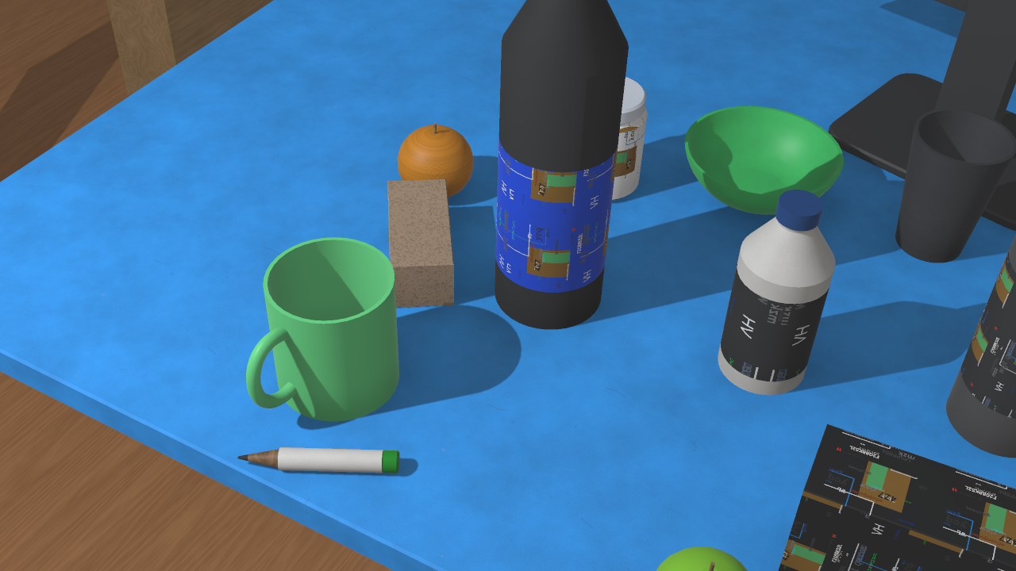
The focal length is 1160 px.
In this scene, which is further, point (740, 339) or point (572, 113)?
point (740, 339)

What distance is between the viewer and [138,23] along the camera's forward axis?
6.532 feet

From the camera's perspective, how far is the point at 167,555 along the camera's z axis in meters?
1.588

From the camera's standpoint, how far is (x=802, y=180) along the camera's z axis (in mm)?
1070

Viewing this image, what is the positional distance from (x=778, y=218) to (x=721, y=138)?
0.995ft

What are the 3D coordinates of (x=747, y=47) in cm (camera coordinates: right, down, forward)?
(26.0, -25.8, 126.4)

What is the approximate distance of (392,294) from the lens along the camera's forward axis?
81.5 cm

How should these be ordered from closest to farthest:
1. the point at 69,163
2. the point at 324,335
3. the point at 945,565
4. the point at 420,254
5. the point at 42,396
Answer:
the point at 945,565 < the point at 324,335 < the point at 420,254 < the point at 69,163 < the point at 42,396

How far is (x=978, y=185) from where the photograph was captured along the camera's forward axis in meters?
0.935

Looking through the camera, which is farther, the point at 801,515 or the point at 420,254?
the point at 420,254

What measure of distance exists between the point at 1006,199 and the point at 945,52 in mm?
277

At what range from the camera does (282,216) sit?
1.024 m

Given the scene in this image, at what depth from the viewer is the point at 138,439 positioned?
0.864 m

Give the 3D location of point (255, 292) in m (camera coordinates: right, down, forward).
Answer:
(-0.206, 0.006, 0.950)

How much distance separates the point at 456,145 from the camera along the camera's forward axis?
101.4 centimetres

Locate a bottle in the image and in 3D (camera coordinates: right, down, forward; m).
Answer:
(777, 298), at (0.189, 0.009, 0.816)

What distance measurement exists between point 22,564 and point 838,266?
1.169m

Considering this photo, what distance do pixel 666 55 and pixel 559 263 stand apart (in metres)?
0.453

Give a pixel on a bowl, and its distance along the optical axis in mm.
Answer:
(760, 156), 1097 mm
